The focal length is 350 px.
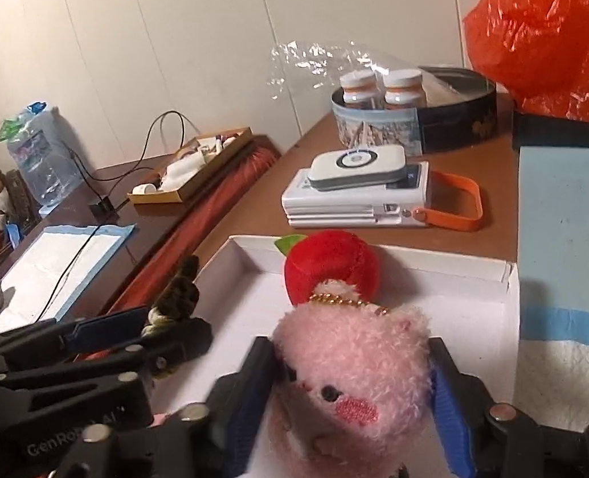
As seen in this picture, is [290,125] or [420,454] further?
[290,125]

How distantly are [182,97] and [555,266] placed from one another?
3.179 ft

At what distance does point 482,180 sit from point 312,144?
0.28 meters

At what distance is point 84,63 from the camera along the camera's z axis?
992 millimetres

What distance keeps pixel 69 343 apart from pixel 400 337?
0.17m

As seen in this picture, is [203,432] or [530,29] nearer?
[203,432]

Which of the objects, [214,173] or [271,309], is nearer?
[271,309]

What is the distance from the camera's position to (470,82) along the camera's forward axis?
47.3cm

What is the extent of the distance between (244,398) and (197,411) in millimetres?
13

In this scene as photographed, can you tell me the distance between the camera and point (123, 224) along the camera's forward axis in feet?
2.38

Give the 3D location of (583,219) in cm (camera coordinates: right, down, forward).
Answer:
(28.4, -2.3, 26.2)

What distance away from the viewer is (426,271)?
249mm

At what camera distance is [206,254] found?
39.0cm

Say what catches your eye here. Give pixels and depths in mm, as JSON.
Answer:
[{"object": "pink plush pig", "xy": [352, 382], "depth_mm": 90}]

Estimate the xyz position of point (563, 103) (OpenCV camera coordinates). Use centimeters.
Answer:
(33.2, -18.1, 32.5)

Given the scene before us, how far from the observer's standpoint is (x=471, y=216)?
30.9cm

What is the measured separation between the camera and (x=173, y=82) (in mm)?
894

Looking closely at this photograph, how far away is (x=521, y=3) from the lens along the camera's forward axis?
11.76 inches
